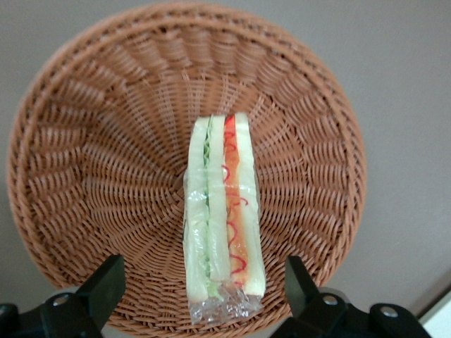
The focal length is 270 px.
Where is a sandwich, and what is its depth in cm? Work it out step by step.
Location: (222, 222)
Edges: (211, 115), (229, 321)
Apparent size = sqrt((229 - 211)**2 + (321 - 115)**2) = 207 px
Actual size ~ 15.4 cm
Depth = focal length * actual size / apparent size = 270 * 15.4 / 207 = 20.1 cm
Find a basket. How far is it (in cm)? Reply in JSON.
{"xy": [92, 170], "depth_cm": 26.1}
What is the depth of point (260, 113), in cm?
25.4
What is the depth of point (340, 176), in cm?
23.6
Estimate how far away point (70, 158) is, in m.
0.252
